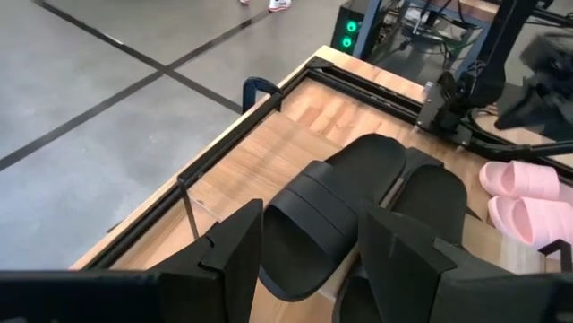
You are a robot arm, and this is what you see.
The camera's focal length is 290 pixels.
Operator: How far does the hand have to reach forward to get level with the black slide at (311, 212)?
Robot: 0.161 metres
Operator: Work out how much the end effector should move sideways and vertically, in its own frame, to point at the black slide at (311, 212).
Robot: right by 0.012 metres; down by 0.089 metres
